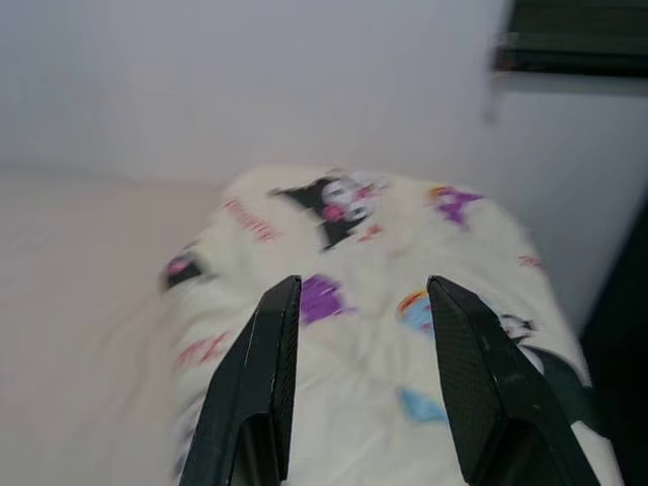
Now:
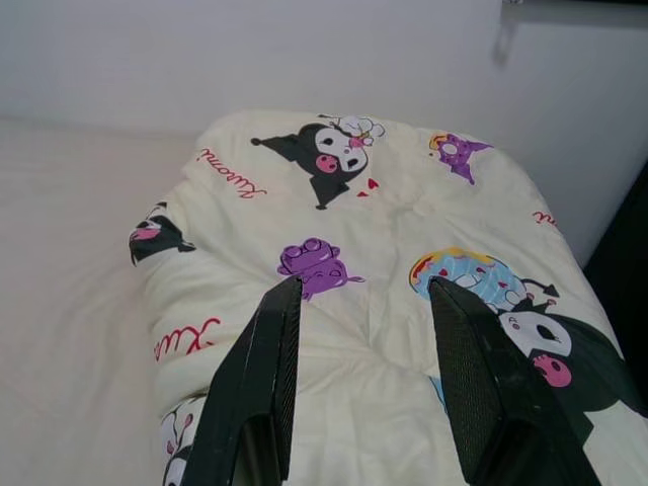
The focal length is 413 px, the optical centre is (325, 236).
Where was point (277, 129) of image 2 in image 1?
[295, 181]
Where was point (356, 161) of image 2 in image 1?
[362, 209]
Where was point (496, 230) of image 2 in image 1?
[484, 271]
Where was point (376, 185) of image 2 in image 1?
[378, 231]
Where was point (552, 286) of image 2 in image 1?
[531, 320]
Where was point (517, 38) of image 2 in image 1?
[508, 103]
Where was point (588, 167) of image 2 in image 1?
[585, 216]
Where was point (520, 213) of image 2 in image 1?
[509, 256]
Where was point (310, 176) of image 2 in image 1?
[322, 221]
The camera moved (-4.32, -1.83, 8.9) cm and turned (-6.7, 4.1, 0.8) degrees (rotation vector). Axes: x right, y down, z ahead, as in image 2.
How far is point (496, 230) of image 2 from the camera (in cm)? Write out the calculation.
In image 1: (484, 271)
Lens distortion: small
Without the rotation = (484, 271) rotated by (6.7, -4.1, -0.8) degrees = (451, 220)
Shift in x = 451 - 496 = -45 px
Pixels from centre = 451 - 325 = 126 px
Depth = (focal length * move right - pixels from centre * move ahead) / shift = (413 * (-4.32) - 126 * 8.9) / (-45) = (-1784.16 - 1121.4) / (-45) = -2905.56 / (-45) = 64.6 cm
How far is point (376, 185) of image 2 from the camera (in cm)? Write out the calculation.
In image 1: (378, 231)
Lens distortion: small
Without the rotation = (378, 231) rotated by (6.7, -4.1, -0.8) degrees = (348, 182)
Shift in x = 348 - 376 = -28 px
Pixels from centre = 348 - 325 = 23 px
Depth = (focal length * move right - pixels from centre * move ahead) / shift = (413 * (-4.32) - 23 * 8.9) / (-28) = (-1784.16 - 204.7) / (-28) = -1988.86 / (-28) = 71.0 cm
